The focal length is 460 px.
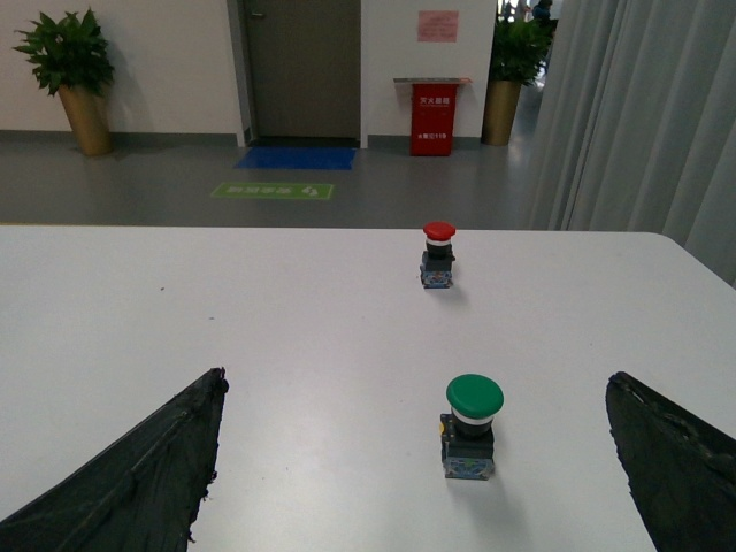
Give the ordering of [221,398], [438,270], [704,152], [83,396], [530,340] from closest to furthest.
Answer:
[221,398]
[83,396]
[530,340]
[438,270]
[704,152]

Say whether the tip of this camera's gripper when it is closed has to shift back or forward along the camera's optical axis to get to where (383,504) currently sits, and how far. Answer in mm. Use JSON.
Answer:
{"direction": "forward", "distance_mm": 215}

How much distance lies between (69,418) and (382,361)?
10.88 inches

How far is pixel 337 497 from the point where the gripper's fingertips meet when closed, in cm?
25.7

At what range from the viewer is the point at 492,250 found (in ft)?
2.113

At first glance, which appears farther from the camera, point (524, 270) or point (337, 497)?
point (524, 270)

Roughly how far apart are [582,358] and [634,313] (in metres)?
0.120

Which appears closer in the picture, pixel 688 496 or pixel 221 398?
pixel 688 496

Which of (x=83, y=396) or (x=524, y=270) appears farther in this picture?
(x=524, y=270)

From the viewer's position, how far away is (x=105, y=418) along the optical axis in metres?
0.384

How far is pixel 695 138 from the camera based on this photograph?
96.9 centimetres

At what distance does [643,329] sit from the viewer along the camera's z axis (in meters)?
0.494

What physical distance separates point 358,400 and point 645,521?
1.066ft

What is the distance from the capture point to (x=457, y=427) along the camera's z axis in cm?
31.0

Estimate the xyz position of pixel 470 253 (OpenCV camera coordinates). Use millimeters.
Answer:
(141, -39, 637)

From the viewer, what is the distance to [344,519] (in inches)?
12.06

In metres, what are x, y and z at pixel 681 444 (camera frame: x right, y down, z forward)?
(0.053, 0.028, 0.077)

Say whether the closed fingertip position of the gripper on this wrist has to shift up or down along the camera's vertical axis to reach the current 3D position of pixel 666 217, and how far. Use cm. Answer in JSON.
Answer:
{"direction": "up", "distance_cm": 17.9}

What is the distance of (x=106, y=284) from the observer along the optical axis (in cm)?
56.9

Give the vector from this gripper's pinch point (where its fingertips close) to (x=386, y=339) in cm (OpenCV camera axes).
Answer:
(1.0, 3.8, 37.5)

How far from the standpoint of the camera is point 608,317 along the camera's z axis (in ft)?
1.678

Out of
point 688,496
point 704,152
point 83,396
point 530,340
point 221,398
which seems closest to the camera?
point 688,496

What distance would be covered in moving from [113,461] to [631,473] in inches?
3.72

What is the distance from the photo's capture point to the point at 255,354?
0.454 m

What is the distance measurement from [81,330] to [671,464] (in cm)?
54.6

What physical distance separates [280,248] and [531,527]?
1.538ft

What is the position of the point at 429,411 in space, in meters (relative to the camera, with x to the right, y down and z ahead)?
(0.051, 0.110, 0.390)
